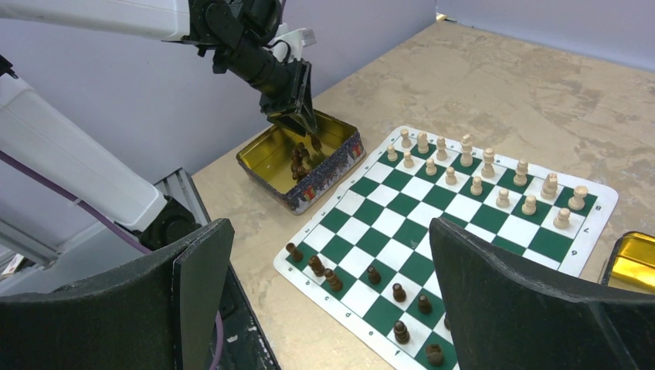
What's the depth to the surface at (393, 177)? (Unit: meters) Use a full sentence.
Along the camera's viewing axis, the surface at (393, 177) is 0.534m out.
Say how far the surface at (506, 212) is from the surface at (609, 135). (Unit: meters) Use a full sentence.
From the surface at (506, 212) to the surface at (609, 135) it is 0.199m.
If I'm looking through this camera, how far away is the surface at (609, 135)? (Unit: meters) Use a full sentence.
Along the camera's viewing axis, the surface at (609, 135) is 0.470m out.
Which is nearer in depth, the surface at (160, 199) or the surface at (399, 217)? Use a full sentence.
Between the surface at (160, 199) and the surface at (399, 217), the one closer to the camera is the surface at (160, 199).
Which is at less depth: the surface at (330, 132) or the surface at (371, 312)? Use a full sentence.
When the surface at (330, 132) and the surface at (371, 312) are compared by distance to the camera, the closer is the surface at (371, 312).
Has the surface at (506, 212) got more than 0.2m of space between it and the camera? Reply YES or NO.
YES
Estimate the real-world distance between the surface at (399, 217) and the surface at (371, 312). (Unit: meters) Use a full sentence.
The distance separating the surface at (399, 217) and the surface at (371, 312) is roughly 0.142m.
Calculate the distance from the surface at (160, 199) to the surface at (393, 177). (Unit: meters) Use a full sentence.
The 3D distance between the surface at (160, 199) and the surface at (393, 177) comes to 0.334m.
